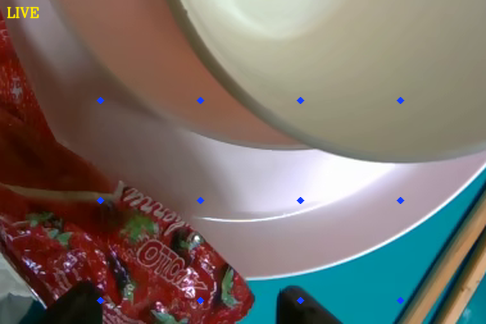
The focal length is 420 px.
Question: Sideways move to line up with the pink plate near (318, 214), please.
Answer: Probably 48 mm right.

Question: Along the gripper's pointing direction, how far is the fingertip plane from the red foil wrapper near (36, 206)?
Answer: 16 mm in the pointing direction.

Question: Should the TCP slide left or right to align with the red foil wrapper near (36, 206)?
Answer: I'd say left.

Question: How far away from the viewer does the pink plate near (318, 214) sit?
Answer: It's about 156 mm away.

